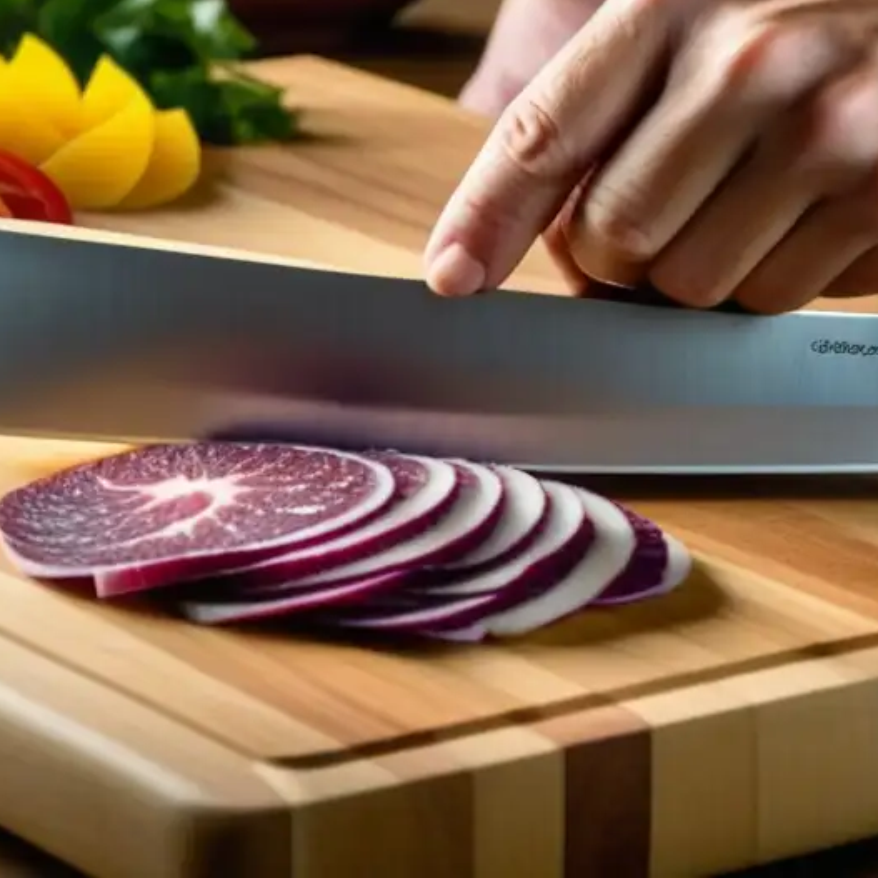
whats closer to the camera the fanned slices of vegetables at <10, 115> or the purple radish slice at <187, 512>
The purple radish slice
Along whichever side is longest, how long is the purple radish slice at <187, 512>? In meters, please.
0.089 meters
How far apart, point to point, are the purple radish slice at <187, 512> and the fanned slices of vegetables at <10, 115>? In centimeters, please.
26.2 centimeters
